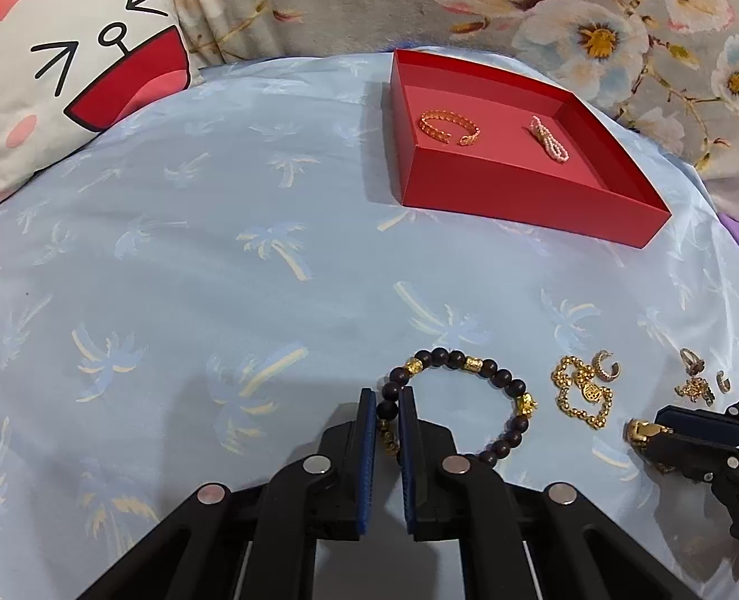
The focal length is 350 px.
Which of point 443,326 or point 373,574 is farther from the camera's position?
point 443,326

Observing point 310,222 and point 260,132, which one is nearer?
point 310,222

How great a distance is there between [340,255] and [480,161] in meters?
0.10

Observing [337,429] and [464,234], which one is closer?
[337,429]

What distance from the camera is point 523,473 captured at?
119 mm

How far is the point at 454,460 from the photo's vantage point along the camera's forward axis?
78mm

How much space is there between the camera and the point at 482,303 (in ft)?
0.58

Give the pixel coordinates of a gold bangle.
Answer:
(449, 127)

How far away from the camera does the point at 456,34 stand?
374 millimetres

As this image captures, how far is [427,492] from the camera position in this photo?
70 millimetres

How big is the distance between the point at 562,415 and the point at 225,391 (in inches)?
5.91

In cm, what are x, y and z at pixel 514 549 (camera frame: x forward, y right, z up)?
(4.9, 2.7, -4.7)

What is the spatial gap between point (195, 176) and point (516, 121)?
0.35m

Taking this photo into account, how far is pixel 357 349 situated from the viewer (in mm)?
151

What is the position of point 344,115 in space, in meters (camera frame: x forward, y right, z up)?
(0.317, -0.027, 0.188)

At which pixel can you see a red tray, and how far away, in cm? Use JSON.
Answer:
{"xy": [527, 207], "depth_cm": 22.1}

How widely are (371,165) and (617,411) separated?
0.24 m

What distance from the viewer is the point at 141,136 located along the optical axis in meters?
0.28

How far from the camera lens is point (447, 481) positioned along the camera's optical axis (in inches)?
2.84
